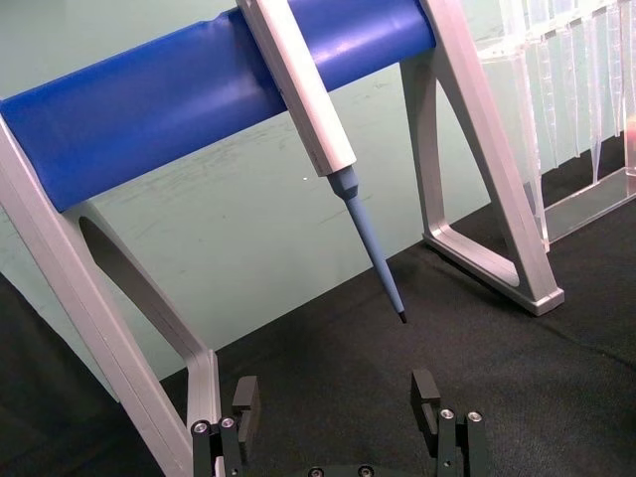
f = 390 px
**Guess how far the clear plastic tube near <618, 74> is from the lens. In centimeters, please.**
38.9

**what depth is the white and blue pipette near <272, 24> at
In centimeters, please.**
21.1

